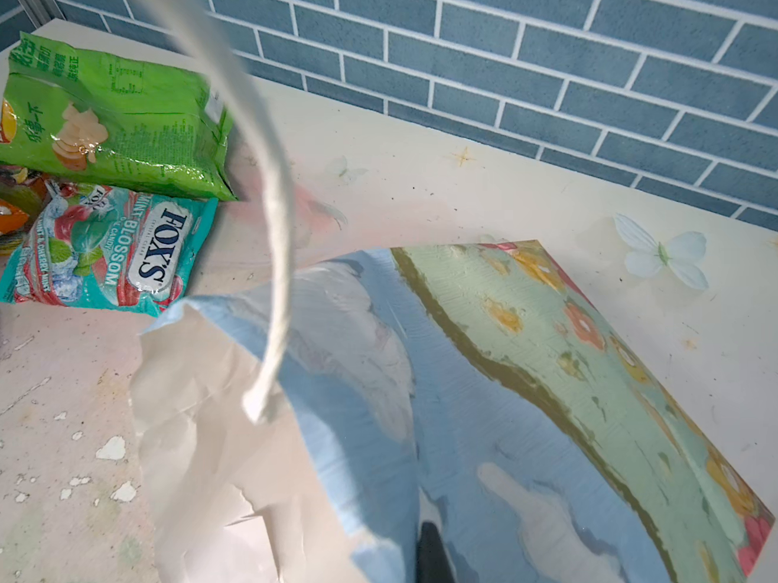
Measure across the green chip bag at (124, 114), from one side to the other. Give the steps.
True span ≈ 12.8 cm
Opposite edges: (109, 183), (137, 61)
Span in pixels = √((137 - 109)² + (183 - 61)²) = 125 px
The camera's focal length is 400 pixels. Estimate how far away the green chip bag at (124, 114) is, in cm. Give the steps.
Distance = focal length · true span / span in pixels = 400 · 12.8 / 125 = 41.0 cm
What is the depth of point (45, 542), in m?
0.280
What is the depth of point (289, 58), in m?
0.536
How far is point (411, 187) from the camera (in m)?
0.471
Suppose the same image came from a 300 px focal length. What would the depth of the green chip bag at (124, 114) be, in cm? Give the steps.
Distance = focal length · true span / span in pixels = 300 · 12.8 / 125 = 30.7 cm
